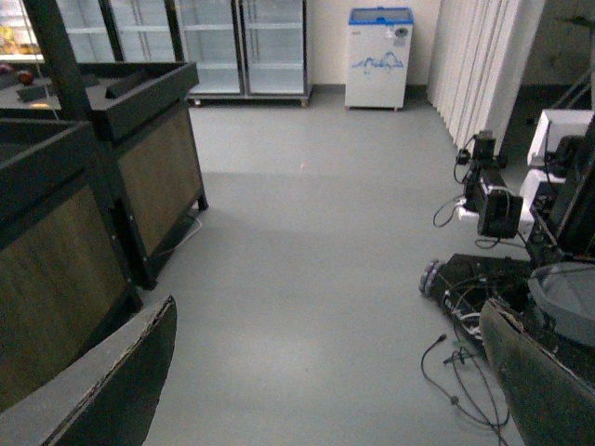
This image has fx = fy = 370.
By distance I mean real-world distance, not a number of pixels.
d(the spot at pixel x=566, y=432, the spot at pixel x=56, y=410) ... 9.5 centimeters.
depth at the spot at pixel x=113, y=413 ... 7.2 centimeters.
distance between the spot at pixel x=113, y=413 and the spot at pixel x=143, y=414 ... 1.3 centimeters.
farther from lens, the spot at pixel x=82, y=415 or the spot at pixel x=143, y=414 ... The spot at pixel x=143, y=414.
depth of the spot at pixel x=529, y=343 ... 8.1 centimeters.
the spot at pixel x=82, y=415 distance from the spot at pixel x=153, y=346 ... 2.3 centimeters.
the spot at pixel x=153, y=346 or the spot at pixel x=56, y=410 farther away ... The spot at pixel x=153, y=346.
the spot at pixel x=566, y=432 distance to camera ... 7.3 centimeters.
